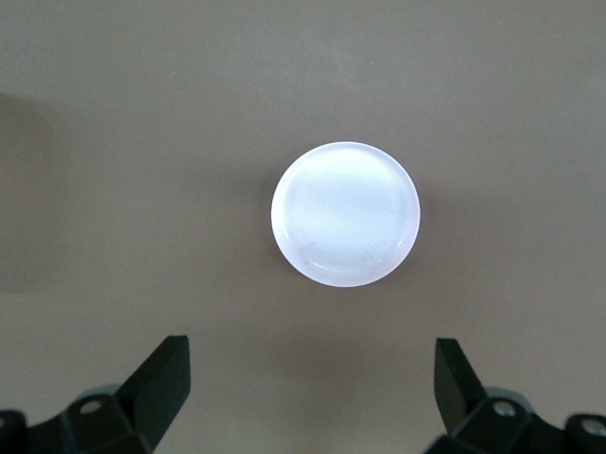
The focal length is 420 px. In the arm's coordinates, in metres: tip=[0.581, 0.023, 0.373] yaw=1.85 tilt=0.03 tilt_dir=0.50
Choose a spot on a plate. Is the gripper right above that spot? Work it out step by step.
Plate: at (345, 204)
Where the gripper would land: (330, 200)
Error right in the picture: about 0.017 m
Error up in the picture: about -0.005 m
Picture right, in the arm's axes = (cos(yaw), sin(yaw)) = (cos(1.85), sin(1.85)) = (-0.276, 0.961)
Picture up, in the arm's axes = (-sin(yaw), cos(yaw)) = (-0.961, -0.276)
Move = error right * picture right + error up * picture up = 0.017 * (-0.276, 0.961) + (-0.005) * (-0.961, -0.276) = (0.000, 0.018) m
New position = tip + move = (0.581, 0.023) + (0.000, 0.018) = (0.581, 0.041) m
Length of the move = sqrt(0.000^2 + 0.018^2) = 0.018 m
Lined up (within 0.02 m)? 0.018 < 0.02, so yes
